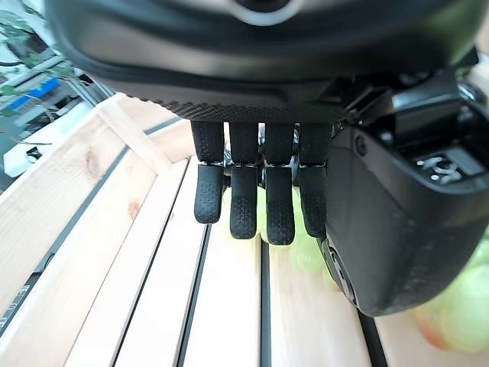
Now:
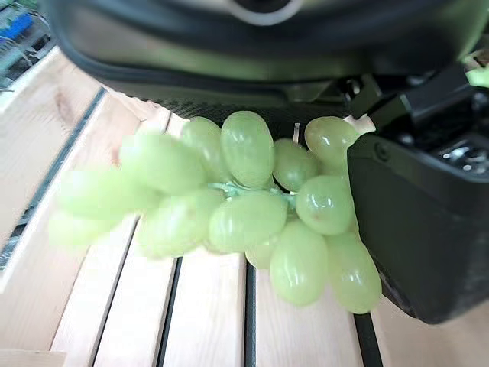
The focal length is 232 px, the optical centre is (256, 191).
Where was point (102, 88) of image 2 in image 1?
[126, 146]
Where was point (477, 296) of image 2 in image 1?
on the gripper
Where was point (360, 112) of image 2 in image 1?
on the gripper
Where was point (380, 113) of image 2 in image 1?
on the gripper
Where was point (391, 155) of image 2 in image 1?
on the gripper
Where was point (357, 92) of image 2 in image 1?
on the gripper
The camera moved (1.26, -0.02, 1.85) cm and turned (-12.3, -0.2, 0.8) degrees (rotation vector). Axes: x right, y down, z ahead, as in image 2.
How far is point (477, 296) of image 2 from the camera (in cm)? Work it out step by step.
Match in image 1: it moves with the camera, so can't triangulate
Estimated depth ≈ 5.7 cm
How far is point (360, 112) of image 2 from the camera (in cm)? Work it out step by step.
Match in image 1: it moves with the camera, so can't triangulate
Estimated depth ≈ 6.4 cm
